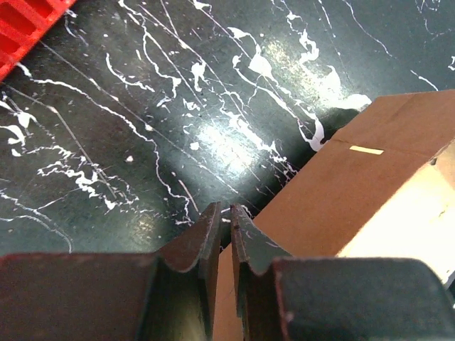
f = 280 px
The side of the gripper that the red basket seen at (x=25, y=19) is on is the left.
